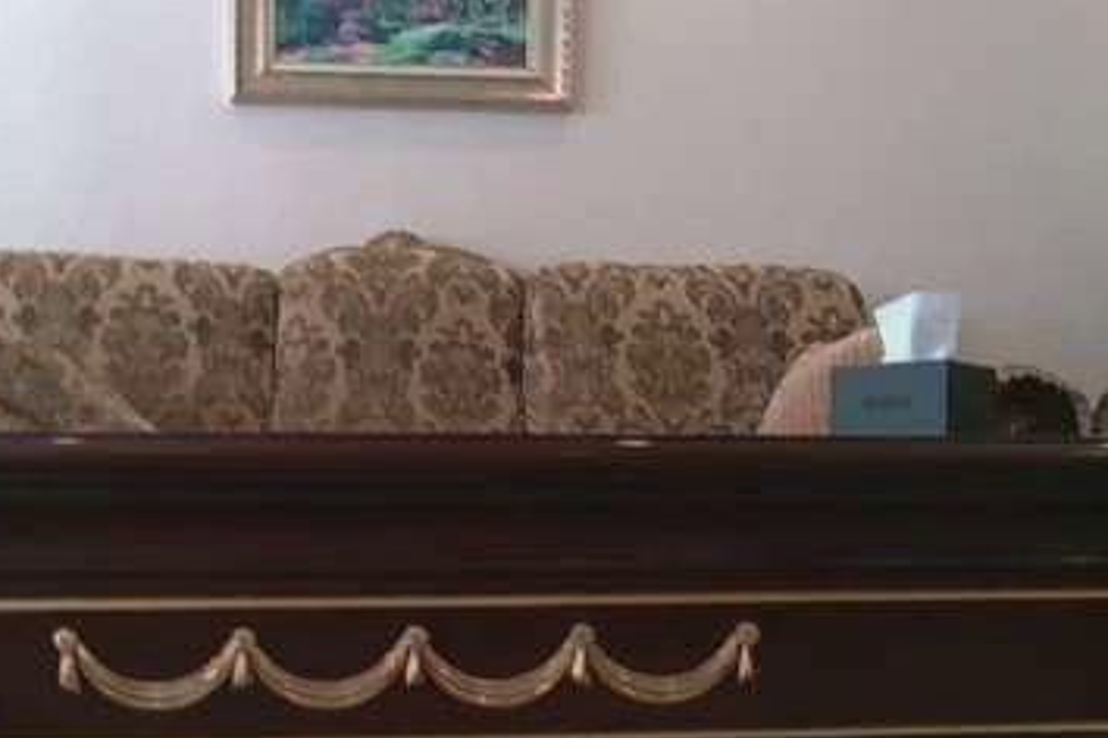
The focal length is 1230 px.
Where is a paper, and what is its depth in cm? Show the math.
Pixel: (915, 323)
Opposite edges: (877, 326), (956, 326)
Apparent size = 956 − 877 = 79 px
Actual size ≈ 7.6 cm
Depth = focal length × actual size / apparent size = 1230 × 7.6 / 79 = 118.3 cm
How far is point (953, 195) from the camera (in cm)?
296.2
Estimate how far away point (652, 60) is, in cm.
290.9
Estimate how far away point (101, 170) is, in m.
2.826
